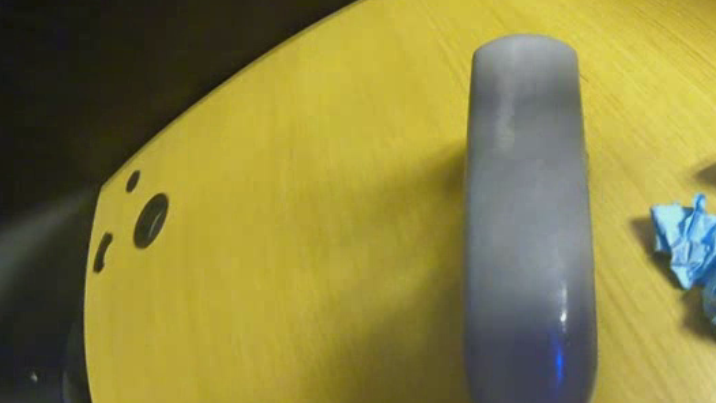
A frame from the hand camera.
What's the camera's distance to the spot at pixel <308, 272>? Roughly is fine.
~9 inches

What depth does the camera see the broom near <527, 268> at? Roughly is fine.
~4 inches

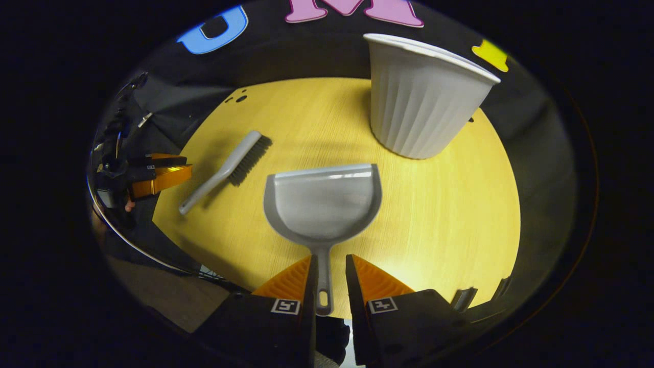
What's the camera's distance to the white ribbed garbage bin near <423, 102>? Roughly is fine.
~6 inches

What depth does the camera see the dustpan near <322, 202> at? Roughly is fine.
~10 inches

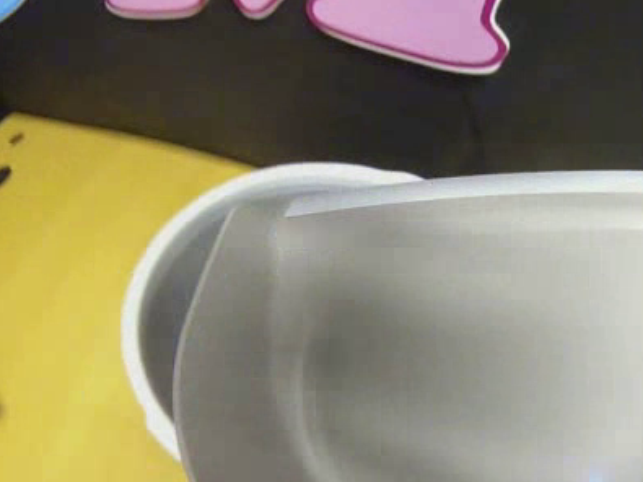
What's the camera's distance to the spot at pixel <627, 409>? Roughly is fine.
~5 inches

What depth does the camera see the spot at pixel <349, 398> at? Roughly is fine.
~7 inches

